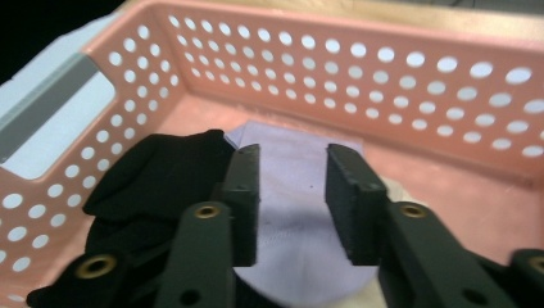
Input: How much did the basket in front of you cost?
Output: I can't tell the basket's price from a photo.
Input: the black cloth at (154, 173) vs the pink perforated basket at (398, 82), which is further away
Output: The black cloth
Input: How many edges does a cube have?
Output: Twelve edges.
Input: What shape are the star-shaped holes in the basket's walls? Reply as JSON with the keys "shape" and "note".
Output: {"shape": "round", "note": "The holes are not star-shaped."}
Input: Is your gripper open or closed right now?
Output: It's open.
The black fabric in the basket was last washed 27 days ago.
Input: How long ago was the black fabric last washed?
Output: 27 days ago.
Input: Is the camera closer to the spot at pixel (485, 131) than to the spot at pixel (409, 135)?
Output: Yes
